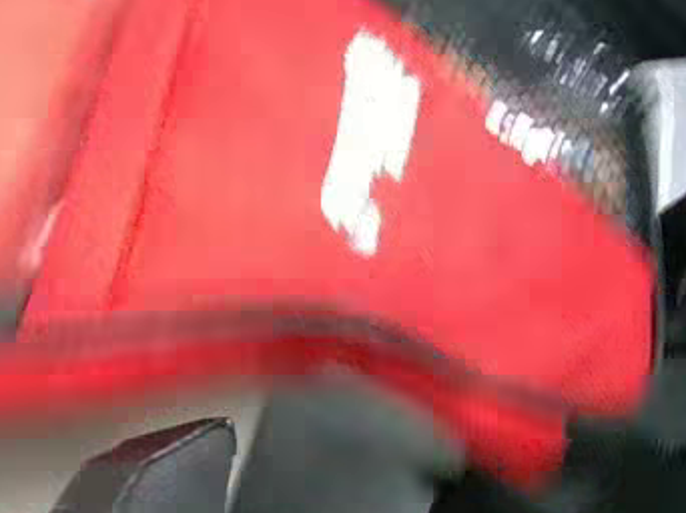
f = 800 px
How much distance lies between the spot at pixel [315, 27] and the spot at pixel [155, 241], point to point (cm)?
6.0 centimetres
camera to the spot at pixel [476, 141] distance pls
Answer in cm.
17.1 centimetres
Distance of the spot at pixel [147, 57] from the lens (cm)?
12.9 centimetres
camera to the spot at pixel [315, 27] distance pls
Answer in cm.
15.4 centimetres
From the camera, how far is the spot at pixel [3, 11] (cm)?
12.6 centimetres
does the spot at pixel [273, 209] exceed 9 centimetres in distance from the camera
yes
